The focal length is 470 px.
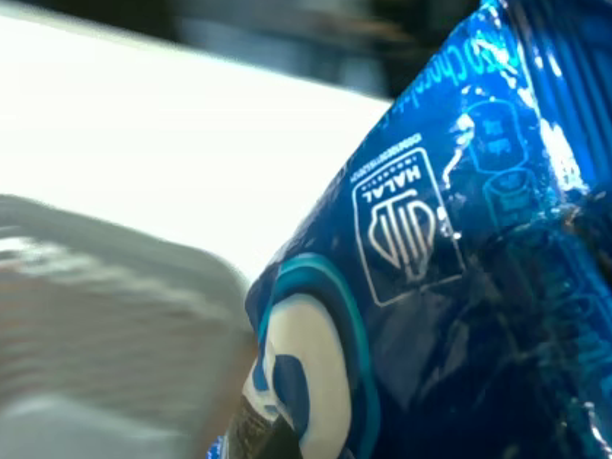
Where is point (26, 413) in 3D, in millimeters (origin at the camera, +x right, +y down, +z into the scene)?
(-298, 197, 532)

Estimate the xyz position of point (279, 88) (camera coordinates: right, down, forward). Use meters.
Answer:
(-0.030, -0.165, 0.558)

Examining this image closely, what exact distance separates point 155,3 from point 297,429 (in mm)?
638

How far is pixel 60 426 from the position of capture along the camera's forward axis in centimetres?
52.9

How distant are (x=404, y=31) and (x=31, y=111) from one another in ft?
1.645

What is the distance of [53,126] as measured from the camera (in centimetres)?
66.7

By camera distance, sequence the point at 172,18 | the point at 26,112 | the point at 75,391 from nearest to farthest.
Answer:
the point at 75,391
the point at 172,18
the point at 26,112

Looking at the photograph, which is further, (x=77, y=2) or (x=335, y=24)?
(x=77, y=2)

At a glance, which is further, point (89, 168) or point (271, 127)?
point (89, 168)

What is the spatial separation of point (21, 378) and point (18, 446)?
0.069 m

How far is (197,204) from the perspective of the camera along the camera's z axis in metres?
0.665

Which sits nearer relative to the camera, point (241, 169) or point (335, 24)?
point (335, 24)

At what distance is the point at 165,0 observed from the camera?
59.5 cm

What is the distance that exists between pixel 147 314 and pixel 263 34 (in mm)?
355

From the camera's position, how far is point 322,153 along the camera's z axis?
1.900 feet

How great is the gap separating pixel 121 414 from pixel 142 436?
1.28 inches

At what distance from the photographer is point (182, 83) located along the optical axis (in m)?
0.589

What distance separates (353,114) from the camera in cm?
54.9

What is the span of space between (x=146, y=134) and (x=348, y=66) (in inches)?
10.85

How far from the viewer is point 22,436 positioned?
0.518 m

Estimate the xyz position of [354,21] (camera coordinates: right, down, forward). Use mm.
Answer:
(58, -243, 549)

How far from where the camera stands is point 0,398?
0.525 metres

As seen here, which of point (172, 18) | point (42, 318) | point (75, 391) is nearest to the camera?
point (42, 318)
